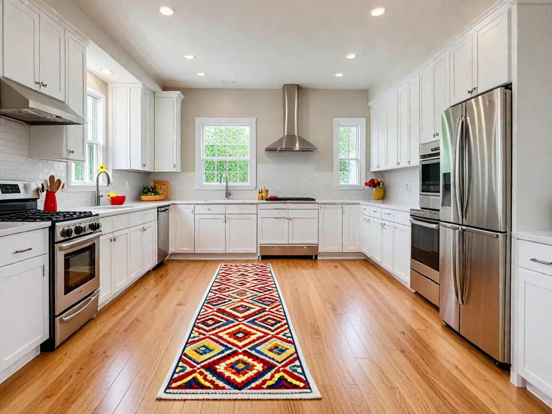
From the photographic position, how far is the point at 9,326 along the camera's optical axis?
1.89 meters

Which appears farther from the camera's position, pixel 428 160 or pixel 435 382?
pixel 428 160

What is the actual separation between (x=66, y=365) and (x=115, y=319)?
0.78m

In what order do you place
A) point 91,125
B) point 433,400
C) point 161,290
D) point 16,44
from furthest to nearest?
point 91,125, point 161,290, point 16,44, point 433,400

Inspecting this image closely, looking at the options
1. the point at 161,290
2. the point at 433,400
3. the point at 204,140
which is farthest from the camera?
the point at 204,140

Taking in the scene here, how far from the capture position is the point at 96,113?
14.9 feet

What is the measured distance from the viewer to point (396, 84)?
4.62 m

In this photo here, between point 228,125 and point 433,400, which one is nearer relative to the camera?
point 433,400

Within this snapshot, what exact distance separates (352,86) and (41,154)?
4.71 metres

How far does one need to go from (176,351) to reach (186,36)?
331 centimetres

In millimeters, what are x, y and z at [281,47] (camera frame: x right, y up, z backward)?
(64, 1958, -4180)

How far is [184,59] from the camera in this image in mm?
4533

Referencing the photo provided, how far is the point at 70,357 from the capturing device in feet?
7.28

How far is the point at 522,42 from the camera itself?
2162mm

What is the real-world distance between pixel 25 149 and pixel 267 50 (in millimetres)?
2871

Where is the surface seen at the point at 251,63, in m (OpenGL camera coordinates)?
(-0.35, 2.00, -4.73)

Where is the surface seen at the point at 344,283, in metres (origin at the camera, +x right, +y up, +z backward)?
(0.82, -0.92, -4.11)

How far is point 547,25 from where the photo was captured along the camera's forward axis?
7.09ft

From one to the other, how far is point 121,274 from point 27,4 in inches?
95.1

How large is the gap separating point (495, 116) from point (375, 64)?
2.99m

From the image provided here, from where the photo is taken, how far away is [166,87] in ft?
18.8

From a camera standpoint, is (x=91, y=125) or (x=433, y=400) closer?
(x=433, y=400)

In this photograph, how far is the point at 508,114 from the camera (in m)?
2.17
